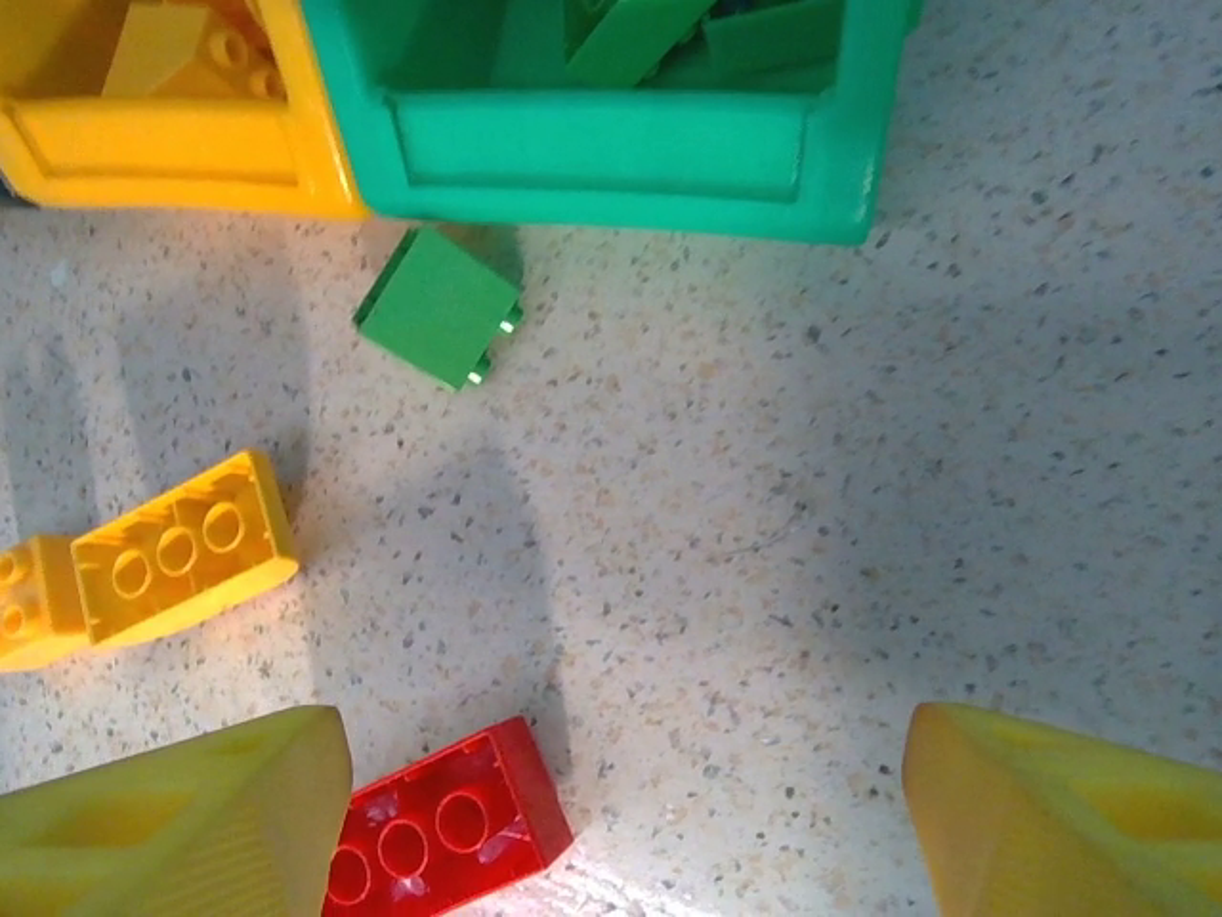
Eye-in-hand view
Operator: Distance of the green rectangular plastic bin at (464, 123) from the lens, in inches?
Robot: The depth is 6.5 in.
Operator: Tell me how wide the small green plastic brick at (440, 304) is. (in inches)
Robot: Something like 1.2 in.
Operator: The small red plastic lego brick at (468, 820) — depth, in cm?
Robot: About 16.6 cm from the camera.
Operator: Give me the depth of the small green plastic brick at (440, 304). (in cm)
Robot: Around 18.4 cm.
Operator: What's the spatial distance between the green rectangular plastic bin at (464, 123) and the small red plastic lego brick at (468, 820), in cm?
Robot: Looks like 15.5 cm.
